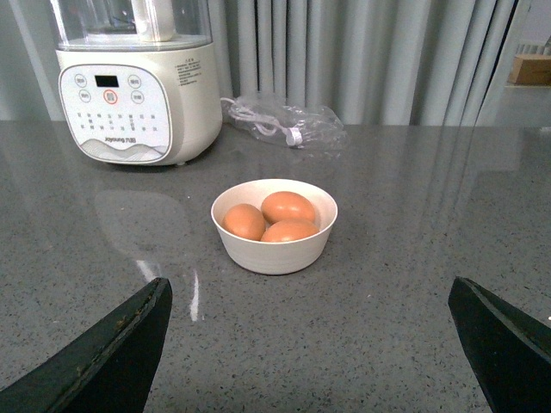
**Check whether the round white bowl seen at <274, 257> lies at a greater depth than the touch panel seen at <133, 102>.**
nope

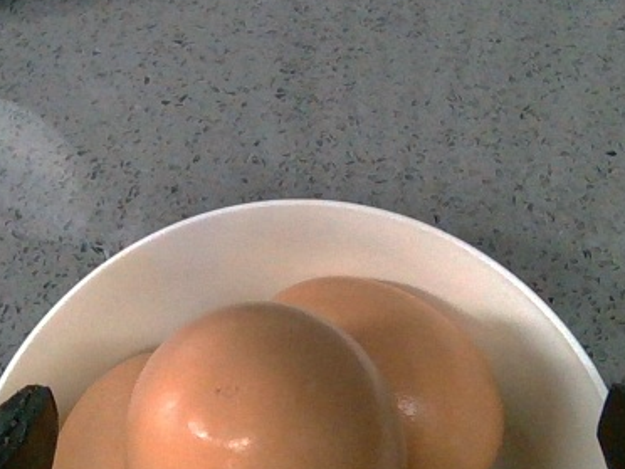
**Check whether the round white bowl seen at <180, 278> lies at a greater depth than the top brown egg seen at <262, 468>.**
yep

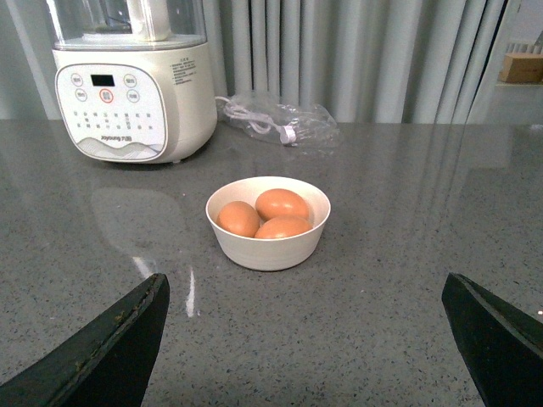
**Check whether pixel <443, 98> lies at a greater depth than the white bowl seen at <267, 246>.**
yep

